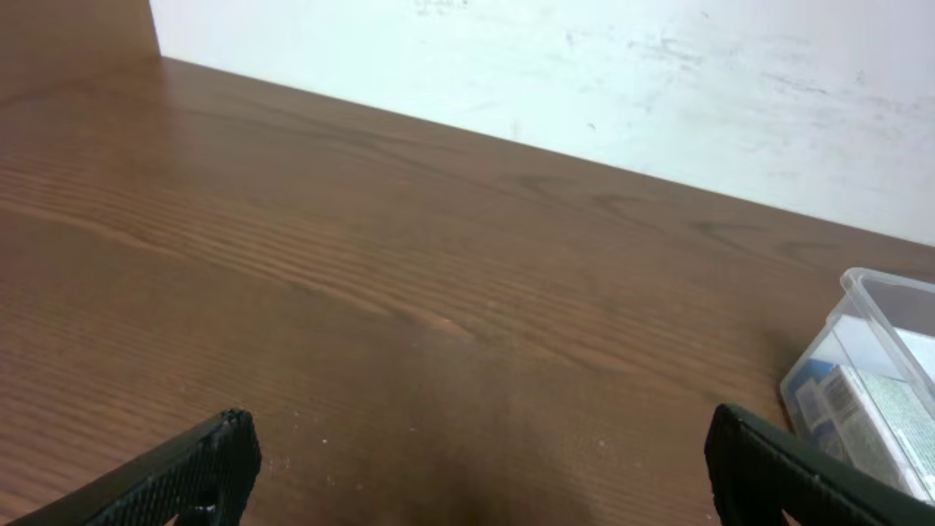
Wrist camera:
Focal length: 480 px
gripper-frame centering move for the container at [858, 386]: Right: 224mm and down: 110mm.
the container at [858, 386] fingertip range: 288mm.
